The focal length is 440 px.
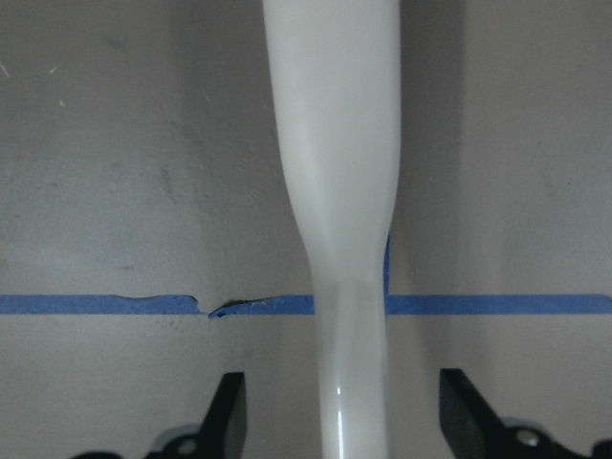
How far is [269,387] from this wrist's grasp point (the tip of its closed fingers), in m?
0.070

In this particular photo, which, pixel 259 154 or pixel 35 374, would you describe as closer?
pixel 259 154

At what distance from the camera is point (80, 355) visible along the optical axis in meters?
0.218

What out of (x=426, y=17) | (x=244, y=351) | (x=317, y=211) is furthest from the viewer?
(x=244, y=351)

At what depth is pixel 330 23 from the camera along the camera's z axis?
12.4 centimetres

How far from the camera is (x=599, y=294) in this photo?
0.201 m

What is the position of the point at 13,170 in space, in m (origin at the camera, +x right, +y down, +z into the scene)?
(-0.128, -0.027, 0.194)

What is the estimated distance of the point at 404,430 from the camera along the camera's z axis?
0.224 metres

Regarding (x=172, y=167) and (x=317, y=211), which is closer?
(x=317, y=211)

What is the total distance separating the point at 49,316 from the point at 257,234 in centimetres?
11.0

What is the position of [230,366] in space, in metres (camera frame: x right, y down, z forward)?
(-0.037, 0.066, 0.217)

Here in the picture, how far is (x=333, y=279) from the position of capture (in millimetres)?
138

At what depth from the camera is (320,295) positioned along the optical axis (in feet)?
0.461

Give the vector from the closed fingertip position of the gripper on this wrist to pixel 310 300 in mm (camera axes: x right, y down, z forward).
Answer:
(-11, -25, 46)

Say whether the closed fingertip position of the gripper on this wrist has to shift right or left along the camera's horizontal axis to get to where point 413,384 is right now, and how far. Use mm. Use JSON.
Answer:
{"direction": "right", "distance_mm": 40}

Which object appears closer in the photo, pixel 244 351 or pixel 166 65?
pixel 166 65

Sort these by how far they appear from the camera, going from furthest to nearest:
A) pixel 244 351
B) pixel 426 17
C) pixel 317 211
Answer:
pixel 244 351 > pixel 426 17 > pixel 317 211

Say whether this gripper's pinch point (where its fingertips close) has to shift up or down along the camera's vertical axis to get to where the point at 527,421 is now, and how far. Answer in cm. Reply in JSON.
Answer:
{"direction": "down", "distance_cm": 3.7}

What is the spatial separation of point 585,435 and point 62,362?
0.264 m

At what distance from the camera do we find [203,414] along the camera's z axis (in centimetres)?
22.6

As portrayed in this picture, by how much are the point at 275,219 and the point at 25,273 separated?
12.1cm

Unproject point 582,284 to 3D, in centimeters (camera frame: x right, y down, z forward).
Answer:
(12.4, 2.4, 19.9)

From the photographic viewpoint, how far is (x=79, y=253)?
20.3cm

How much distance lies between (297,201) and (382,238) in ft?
0.094

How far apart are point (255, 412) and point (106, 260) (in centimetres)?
10.4

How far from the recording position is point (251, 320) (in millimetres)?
210
